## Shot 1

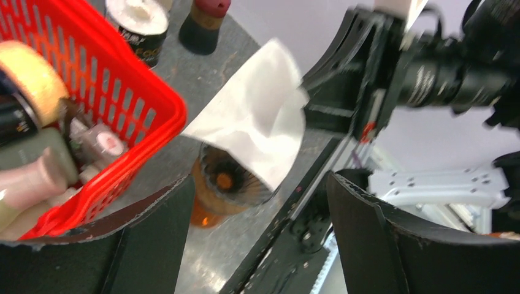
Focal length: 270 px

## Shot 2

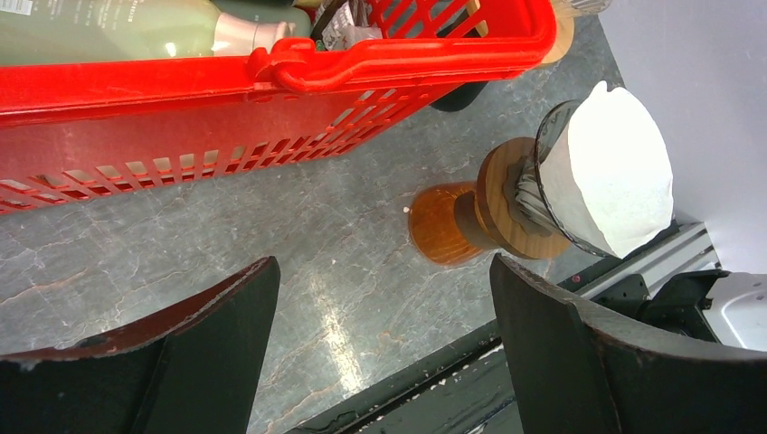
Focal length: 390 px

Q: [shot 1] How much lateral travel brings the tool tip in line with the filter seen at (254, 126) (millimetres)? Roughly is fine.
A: left: 7 mm
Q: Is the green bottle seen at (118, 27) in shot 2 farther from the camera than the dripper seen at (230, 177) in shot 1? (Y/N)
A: N
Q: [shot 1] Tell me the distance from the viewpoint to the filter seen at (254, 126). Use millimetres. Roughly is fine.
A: approximately 238 mm
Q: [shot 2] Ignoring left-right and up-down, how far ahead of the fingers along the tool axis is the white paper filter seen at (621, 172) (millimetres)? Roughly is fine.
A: approximately 95 mm
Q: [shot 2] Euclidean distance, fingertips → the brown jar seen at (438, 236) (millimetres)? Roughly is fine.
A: approximately 240 mm
